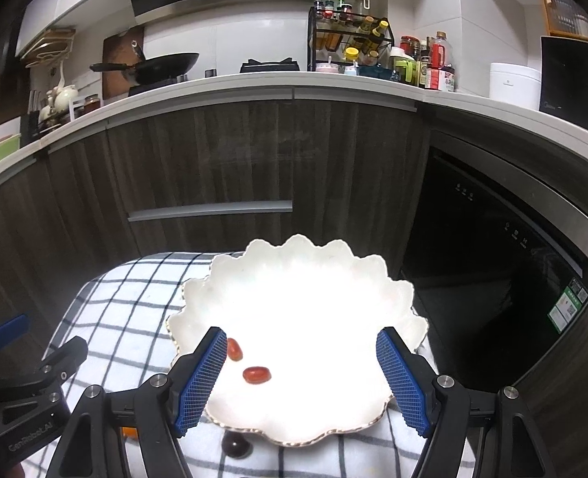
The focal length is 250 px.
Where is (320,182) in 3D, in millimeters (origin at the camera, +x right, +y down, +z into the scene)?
(78, -171, 739)

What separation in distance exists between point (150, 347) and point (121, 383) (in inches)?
2.77

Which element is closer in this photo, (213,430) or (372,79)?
(213,430)

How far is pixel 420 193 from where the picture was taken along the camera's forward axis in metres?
0.72

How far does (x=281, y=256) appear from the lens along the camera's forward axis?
37.1 cm

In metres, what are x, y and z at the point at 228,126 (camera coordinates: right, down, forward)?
(-0.181, -0.315, 0.631)

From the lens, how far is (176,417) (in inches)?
2.23

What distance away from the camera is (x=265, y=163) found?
700 millimetres

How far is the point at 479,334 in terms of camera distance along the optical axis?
1.406 ft

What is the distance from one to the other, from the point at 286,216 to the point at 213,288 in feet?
1.64

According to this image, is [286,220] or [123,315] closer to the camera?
[123,315]

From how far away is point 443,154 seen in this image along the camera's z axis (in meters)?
0.57

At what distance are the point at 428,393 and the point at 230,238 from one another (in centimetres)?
81.3

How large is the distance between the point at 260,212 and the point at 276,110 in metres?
0.32

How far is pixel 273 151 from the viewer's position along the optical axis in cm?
68.1

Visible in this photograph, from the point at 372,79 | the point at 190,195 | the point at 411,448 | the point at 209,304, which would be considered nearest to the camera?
the point at 411,448

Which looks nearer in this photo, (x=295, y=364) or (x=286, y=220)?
(x=295, y=364)

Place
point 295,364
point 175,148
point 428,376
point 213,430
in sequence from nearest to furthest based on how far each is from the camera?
point 428,376
point 213,430
point 295,364
point 175,148

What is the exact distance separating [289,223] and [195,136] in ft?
1.32

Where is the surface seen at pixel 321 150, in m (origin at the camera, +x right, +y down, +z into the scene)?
(0.078, -0.254, 0.684)

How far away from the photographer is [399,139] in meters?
0.66

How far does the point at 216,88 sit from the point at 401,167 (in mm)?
583

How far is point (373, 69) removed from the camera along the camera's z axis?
2.054ft
